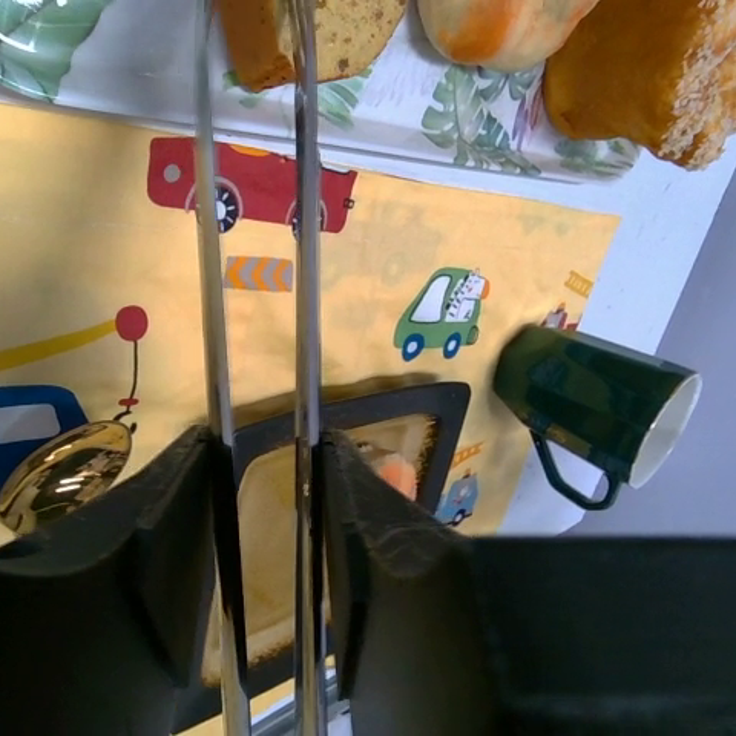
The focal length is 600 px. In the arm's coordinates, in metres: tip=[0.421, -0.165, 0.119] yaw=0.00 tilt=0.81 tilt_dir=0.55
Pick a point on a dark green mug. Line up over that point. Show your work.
Dark green mug: at (588, 394)
Going straight down, the gripper lands at: (90, 321)
Offset right in the picture ≈ 0.287 m
Offset up in the picture ≈ -0.111 m
Picture right, in the arm's axes = (cos(yaw), sin(yaw)) = (cos(0.00), sin(0.00)) = (1.000, 0.000)
Picture up, in the arm's axes = (-sin(yaw), cos(yaw)) = (0.000, 1.000)
Move = offset right * picture right + offset up * picture up = 0.287 * (1.000, 0.000) + (-0.111) * (0.000, 1.000) = (0.287, -0.111) m
Target = tip + move = (0.421, -0.165) + (0.287, -0.111) = (0.708, -0.276) m
Distance to move = sqrt(0.287^2 + (-0.111)^2) = 0.308 m
Lined up before moving (within 0.02 m)? 0.308 >= 0.02, so no
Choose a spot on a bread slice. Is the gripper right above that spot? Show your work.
Bread slice: at (670, 75)
Going straight down, the gripper lands at: (90, 321)
Offset right in the picture ≈ 0.254 m
Offset up in the picture ≈ 0.075 m
Picture right, in the arm's axes = (cos(yaw), sin(yaw)) = (cos(0.00), sin(0.00)) = (1.000, 0.000)
Picture up, in the arm's axes = (-sin(yaw), cos(yaw)) = (0.000, 1.000)
Move = offset right * picture right + offset up * picture up = 0.254 * (1.000, 0.000) + 0.075 * (0.000, 1.000) = (0.254, 0.075) m
Target = tip + move = (0.421, -0.165) + (0.254, 0.075) = (0.675, -0.090) m
Distance to move = sqrt(0.254^2 + 0.075^2) = 0.265 m
Lined up (within 0.02 m)? 0.265 >= 0.02, so no
